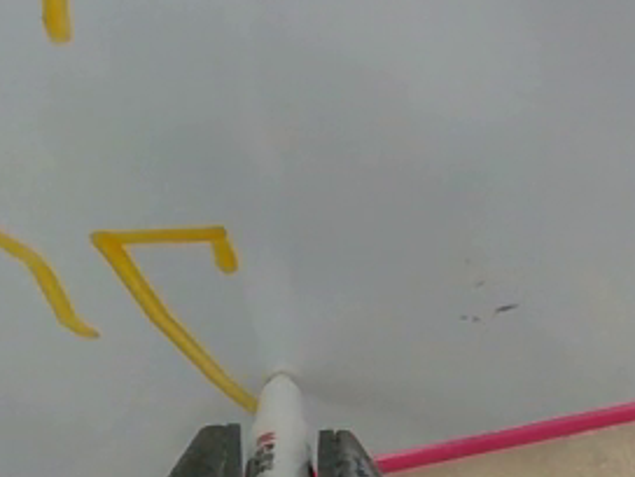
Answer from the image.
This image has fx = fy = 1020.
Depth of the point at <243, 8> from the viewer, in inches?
It's 5.2 in away.
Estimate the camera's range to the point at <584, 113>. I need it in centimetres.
That's 15.3 cm.
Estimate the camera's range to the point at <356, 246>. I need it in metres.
It's roughly 0.167 m from the lens.
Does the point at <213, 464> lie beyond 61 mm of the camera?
Yes.
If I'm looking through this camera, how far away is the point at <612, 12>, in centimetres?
Maybe 14.1 cm.
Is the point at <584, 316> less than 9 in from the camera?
Yes.
